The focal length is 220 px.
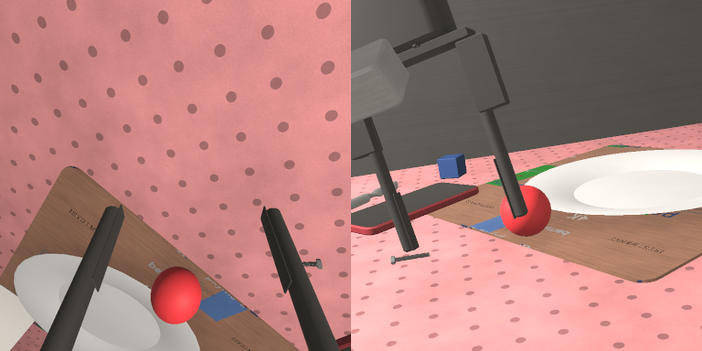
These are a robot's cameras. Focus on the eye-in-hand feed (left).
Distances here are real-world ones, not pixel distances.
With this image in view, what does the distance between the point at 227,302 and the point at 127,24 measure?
0.23 m

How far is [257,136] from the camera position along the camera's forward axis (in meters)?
0.13

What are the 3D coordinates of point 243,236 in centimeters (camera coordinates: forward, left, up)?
(16.8, -5.3, -4.7)

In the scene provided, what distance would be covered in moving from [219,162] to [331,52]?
0.08m

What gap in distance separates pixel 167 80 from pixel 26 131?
4.99 inches

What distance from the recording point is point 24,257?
28.0 cm

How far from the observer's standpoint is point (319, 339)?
0.210ft

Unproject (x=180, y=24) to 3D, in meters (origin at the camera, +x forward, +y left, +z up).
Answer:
(0.117, -0.003, 0.079)

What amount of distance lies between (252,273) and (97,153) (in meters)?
0.16

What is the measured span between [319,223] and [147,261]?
0.498 feet

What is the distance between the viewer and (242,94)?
0.402 feet

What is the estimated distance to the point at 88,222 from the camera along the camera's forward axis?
21.4 centimetres

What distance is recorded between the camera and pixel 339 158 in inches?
4.77

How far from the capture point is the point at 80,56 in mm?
143

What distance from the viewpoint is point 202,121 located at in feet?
0.45

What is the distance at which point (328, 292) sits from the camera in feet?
0.55

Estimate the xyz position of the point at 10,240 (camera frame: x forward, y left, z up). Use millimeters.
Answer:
(275, 189, -76)
